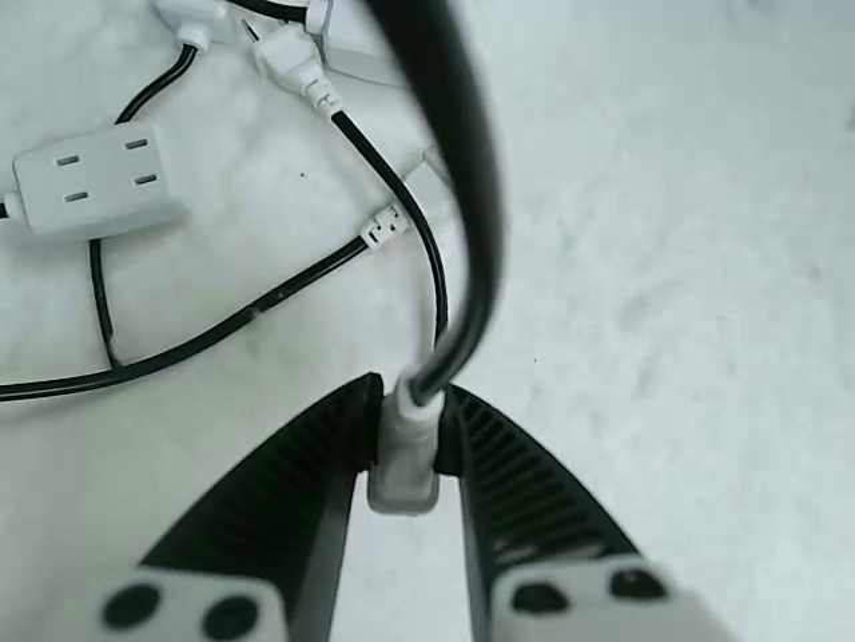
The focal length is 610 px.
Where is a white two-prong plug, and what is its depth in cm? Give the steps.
Position in the image: (402, 468)
Edges: (379, 442), (436, 450)
Size in the image = √((436 − 379)² + (450 − 442)²) = 58 px
Actual size ≈ 1.2 cm
Distance from the camera = focal length × actual size / size in the image = 610 × 1.2 / 58 = 12.6 cm
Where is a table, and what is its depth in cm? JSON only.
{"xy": [695, 268], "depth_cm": 21.4}
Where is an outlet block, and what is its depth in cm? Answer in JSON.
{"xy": [100, 181], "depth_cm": 19.4}
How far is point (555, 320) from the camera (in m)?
0.210
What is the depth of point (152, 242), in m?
0.216
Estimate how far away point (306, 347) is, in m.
0.208
